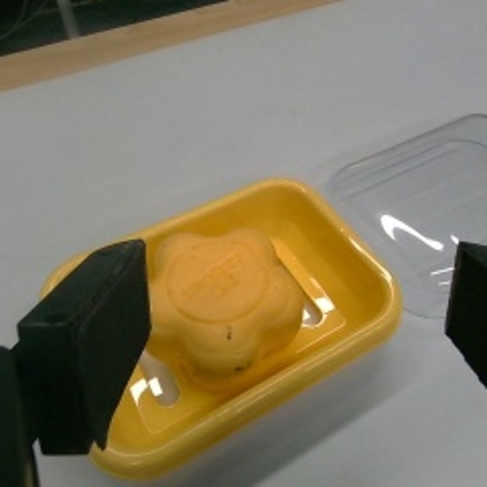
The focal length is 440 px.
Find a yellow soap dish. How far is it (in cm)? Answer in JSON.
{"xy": [175, 416], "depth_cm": 17.3}
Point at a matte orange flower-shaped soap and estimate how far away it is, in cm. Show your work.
Pixel: (228, 295)
Edge pixels: (226, 234), (226, 382)
Size in the image = 382 − 234 = 148 px
Actual size ≈ 5.8 cm
Depth = focal length × actual size ÷ size in the image = 440 × 5.8 ÷ 148 = 17.2 cm
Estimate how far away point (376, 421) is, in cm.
17.9
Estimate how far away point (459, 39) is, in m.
0.37
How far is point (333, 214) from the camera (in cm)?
20.1
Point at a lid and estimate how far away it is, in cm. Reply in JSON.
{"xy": [469, 185], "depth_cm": 26.4}
